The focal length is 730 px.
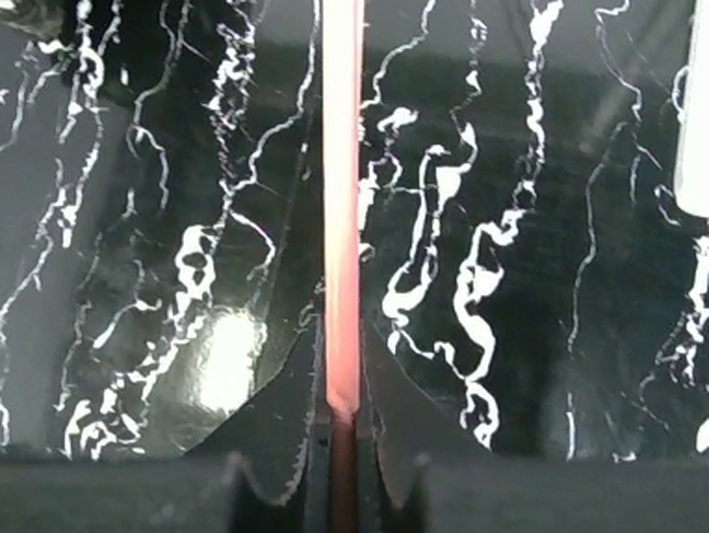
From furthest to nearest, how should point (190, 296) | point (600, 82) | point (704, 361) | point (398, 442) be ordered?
point (190, 296) > point (600, 82) > point (704, 361) > point (398, 442)

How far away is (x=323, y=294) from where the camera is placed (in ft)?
1.392

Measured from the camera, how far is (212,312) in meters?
0.438

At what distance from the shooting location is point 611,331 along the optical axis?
395 millimetres

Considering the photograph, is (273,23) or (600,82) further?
(273,23)

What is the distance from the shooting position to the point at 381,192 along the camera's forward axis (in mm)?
429

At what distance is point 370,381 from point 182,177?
0.371 meters

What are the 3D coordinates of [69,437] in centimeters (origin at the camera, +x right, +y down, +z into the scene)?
(-17.4, 10.4, 44.5)

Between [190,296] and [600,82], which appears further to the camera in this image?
[190,296]

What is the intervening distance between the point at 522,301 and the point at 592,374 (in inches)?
2.10

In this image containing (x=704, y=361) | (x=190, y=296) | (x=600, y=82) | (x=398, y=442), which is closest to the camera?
(x=398, y=442)

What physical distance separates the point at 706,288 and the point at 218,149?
293 mm

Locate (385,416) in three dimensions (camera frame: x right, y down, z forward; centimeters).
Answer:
(0.4, 1.9, 9.3)

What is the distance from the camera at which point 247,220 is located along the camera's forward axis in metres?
0.442

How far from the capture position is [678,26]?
0.409m

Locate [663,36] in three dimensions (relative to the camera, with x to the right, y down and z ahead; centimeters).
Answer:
(17.7, -13.1, 41.0)

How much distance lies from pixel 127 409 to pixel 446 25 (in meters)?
0.302

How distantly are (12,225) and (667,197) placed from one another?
1.321 ft

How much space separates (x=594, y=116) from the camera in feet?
1.349

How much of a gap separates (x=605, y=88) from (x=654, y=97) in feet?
0.088

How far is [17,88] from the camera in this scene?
484 mm

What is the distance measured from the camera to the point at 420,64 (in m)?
0.434

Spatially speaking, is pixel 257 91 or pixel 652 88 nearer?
pixel 652 88
